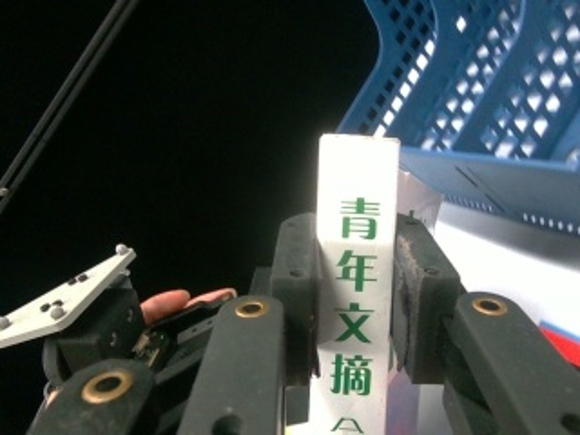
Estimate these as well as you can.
Prompt: I need to know which is nearer the camera, pixel <200, 234> or pixel <531, 220>.
Response: Pixel <531, 220>

Prompt: Along the optical axis, what's the offset from pixel <495, 198> to pixel <298, 91>?
Response: 979 mm

Prompt: Please tell me the depth of pixel <194, 51> as seen from the camera.
Response: 1111 mm

Prompt: Could you estimate how far pixel <452, 222> is from the camera?
Response: 332 mm

